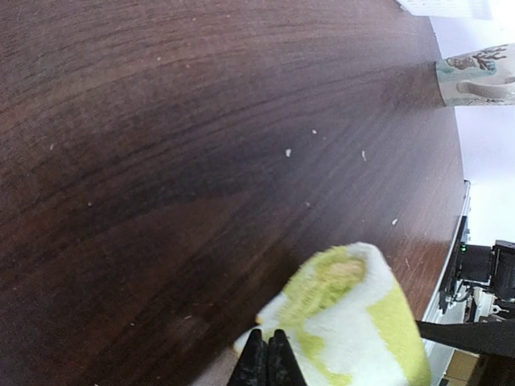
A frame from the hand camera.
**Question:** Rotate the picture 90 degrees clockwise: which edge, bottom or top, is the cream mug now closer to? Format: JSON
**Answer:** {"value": "bottom"}

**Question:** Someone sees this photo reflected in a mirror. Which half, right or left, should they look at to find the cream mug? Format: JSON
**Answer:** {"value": "left"}

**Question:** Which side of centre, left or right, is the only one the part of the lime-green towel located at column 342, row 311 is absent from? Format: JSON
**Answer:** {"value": "left"}

